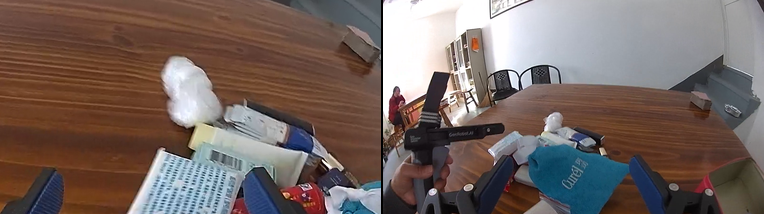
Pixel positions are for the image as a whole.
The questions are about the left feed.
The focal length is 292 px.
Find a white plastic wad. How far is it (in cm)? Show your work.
Pixel: (188, 87)
Edge pixels: (167, 95), (212, 85)
Size in pixels = √((212 − 167)² + (95 − 85)²) = 46 px
True size ≈ 4.1 cm
Depth = focal length × true size ÷ size in pixels = 292 × 4.1 ÷ 46 = 26.0 cm
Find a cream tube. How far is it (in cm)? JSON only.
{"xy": [245, 153], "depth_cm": 21.5}
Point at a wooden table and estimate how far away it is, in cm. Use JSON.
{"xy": [14, 73], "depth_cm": 26.4}
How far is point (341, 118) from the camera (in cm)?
33.6
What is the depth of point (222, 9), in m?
0.53
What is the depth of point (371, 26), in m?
1.29
